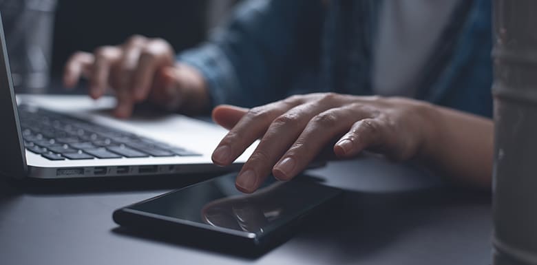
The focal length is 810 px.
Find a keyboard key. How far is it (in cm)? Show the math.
Location: (127, 151)
Edges: (107, 147), (149, 155)
Span in pixels = √((149 − 107)² + (155 − 147)²) = 43 px
Actual span ≈ 3.1 cm
Depth = focal length × actual span / span in pixels = 810 × 3.1 / 43 = 58.4 cm
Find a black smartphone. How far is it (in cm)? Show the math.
Location: (230, 213)
Edges: (115, 221), (340, 194)
Span in pixels = √((340 − 115)² + (221 − 194)²) = 227 px
Actual span ≈ 13.6 cm
Depth = focal length × actual span / span in pixels = 810 × 13.6 / 227 = 48.5 cm
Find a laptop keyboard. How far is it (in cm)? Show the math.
Location: (86, 138)
Edges: (21, 127), (200, 155)
Span in pixels = √((200 − 21)² + (155 − 127)²) = 181 px
Actual span ≈ 14.1 cm
Depth = focal length × actual span / span in pixels = 810 × 14.1 / 181 = 63.1 cm
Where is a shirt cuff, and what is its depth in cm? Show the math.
Location: (213, 71)
Edges: (195, 48), (233, 100)
Span in pixels = √((233 − 195)² + (100 − 48)²) = 64 px
Actual span ≈ 8.7 cm
Depth = focal length × actual span / span in pixels = 810 × 8.7 / 64 = 110.1 cm
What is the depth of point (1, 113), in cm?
51.7
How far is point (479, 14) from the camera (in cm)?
83.8
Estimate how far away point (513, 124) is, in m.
0.401
